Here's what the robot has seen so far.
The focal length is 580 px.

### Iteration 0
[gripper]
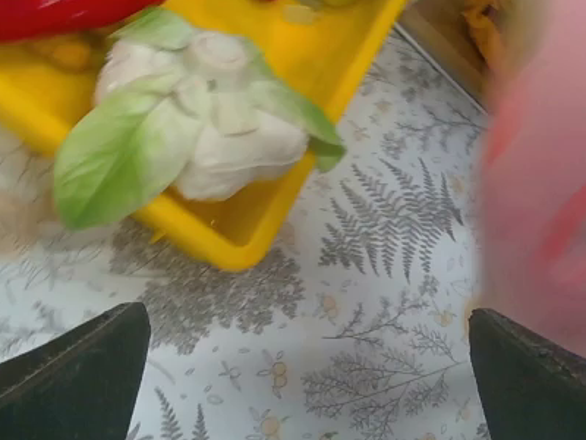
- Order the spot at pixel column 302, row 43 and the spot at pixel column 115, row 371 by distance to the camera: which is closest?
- the spot at pixel column 115, row 371
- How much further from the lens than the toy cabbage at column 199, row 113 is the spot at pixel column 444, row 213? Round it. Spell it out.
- eight inches
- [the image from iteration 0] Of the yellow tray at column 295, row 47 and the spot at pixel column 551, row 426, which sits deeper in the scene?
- the yellow tray at column 295, row 47
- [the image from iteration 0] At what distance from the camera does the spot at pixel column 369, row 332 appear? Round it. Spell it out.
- sixteen inches

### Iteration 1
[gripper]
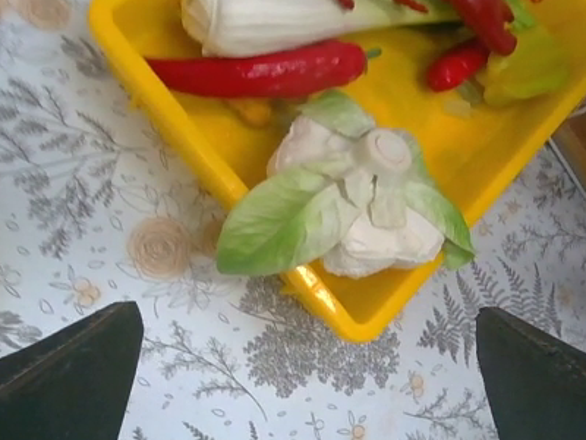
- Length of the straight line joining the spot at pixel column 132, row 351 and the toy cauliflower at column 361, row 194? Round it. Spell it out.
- eight inches
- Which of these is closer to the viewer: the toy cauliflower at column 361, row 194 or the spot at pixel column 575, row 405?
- the spot at pixel column 575, row 405
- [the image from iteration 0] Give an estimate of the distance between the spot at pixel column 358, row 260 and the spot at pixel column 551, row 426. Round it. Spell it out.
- thirteen inches
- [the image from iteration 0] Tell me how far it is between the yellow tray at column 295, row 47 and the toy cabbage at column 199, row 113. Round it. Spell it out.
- seven inches
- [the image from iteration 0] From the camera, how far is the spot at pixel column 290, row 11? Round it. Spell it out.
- eighteen inches
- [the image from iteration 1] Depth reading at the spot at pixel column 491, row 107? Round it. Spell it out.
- nineteen inches
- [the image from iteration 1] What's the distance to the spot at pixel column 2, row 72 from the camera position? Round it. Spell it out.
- thirteen inches
